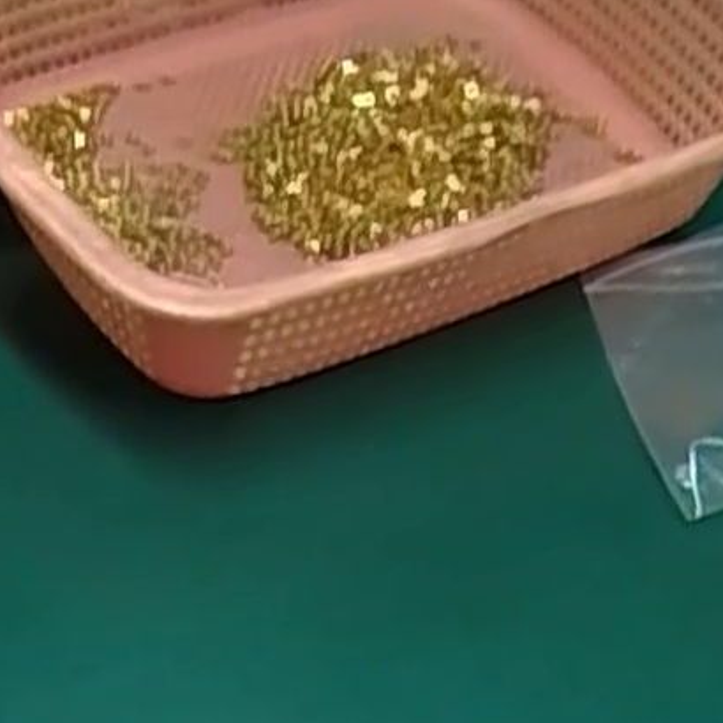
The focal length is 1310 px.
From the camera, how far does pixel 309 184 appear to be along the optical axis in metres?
0.521

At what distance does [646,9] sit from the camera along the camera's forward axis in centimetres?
57.7

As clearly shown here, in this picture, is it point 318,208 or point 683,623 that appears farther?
point 318,208

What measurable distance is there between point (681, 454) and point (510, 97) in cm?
21.4

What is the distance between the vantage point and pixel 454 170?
1.750 ft

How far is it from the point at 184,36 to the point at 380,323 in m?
0.182

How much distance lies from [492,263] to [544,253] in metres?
0.022

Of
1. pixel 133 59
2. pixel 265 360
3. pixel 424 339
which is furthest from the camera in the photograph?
pixel 133 59

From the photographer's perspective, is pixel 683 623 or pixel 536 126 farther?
pixel 536 126

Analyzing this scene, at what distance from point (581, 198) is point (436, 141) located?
0.394 ft

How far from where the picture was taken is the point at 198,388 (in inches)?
16.93

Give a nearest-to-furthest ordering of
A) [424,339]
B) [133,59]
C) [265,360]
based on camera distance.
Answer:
[265,360]
[424,339]
[133,59]

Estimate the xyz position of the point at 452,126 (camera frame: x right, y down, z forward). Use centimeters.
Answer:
(3.6, -9.3, 54.6)

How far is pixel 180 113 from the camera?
569 mm

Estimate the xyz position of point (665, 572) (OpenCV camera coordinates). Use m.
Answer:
(0.098, 0.068, 0.427)

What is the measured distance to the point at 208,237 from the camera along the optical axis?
47.8cm

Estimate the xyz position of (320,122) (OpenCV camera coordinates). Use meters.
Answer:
(-0.018, -0.095, 0.544)

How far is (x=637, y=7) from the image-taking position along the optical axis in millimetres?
583

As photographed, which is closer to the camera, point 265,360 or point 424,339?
point 265,360

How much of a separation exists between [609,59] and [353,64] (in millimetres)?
132

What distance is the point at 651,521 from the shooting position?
0.420m

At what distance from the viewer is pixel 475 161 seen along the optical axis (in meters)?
0.535

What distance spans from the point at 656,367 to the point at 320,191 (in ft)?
0.491
